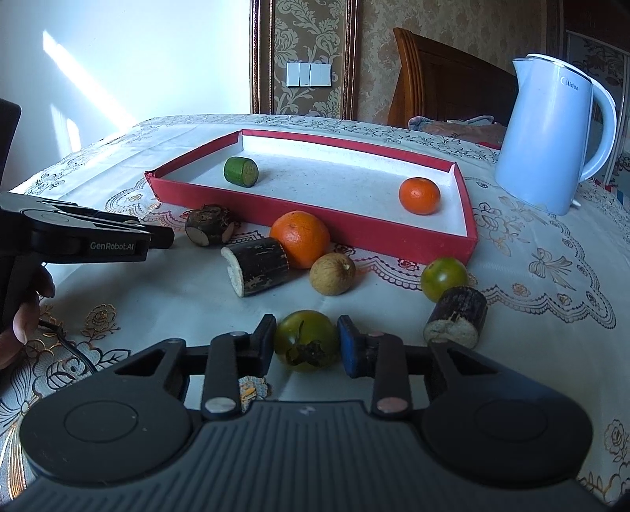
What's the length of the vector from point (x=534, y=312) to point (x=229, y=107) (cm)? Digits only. 100.1
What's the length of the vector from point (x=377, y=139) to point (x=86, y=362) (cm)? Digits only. 53.5
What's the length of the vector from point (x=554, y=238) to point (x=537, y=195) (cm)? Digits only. 10.1
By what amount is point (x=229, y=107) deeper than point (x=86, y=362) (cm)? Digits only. 76.6
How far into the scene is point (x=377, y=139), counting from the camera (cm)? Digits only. 50.7
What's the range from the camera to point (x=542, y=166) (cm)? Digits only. 30.9
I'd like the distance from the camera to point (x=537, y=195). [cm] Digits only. 32.8
